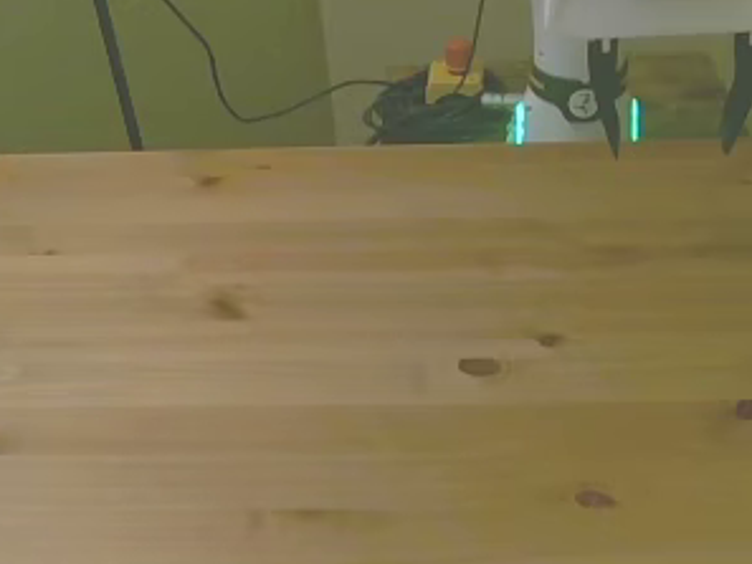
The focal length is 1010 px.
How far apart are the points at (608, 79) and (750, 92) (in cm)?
10.7
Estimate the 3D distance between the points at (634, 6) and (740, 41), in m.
0.086
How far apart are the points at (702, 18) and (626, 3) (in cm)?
5.6
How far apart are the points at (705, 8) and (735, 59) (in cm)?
5.0
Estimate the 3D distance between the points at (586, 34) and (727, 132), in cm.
14.3
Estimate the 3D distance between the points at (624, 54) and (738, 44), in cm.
8.3
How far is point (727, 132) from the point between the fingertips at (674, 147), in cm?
4.1
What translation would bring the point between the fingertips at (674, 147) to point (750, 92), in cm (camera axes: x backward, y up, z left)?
3.4, 3.9, -4.9
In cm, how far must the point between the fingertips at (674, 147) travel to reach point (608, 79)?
8.3
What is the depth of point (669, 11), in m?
0.719
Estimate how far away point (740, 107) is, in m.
0.758
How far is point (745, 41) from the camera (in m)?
0.735
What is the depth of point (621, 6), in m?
0.718
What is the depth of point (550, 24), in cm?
72.4
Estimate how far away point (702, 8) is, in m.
0.717
